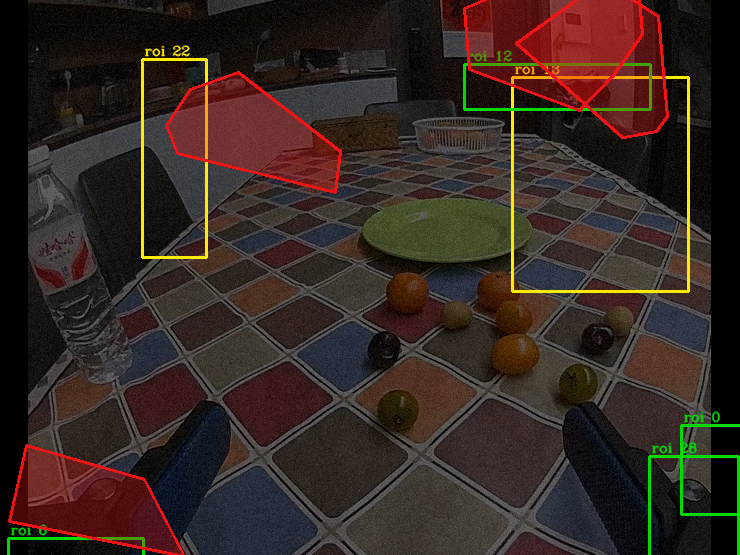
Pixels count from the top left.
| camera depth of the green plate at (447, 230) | 0.537 metres |
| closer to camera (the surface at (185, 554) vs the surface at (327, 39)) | The surface at (185, 554) |
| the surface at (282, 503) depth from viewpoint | 0.210 metres |
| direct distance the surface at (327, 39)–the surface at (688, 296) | 2.318 metres |
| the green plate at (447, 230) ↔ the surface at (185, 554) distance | 0.474 metres |
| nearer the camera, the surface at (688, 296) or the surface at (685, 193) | The surface at (688, 296) |
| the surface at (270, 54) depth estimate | 2.122 metres |
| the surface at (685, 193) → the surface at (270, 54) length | 2.566 metres |
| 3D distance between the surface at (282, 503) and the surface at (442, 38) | 2.629 metres |
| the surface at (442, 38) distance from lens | 2.209 metres |
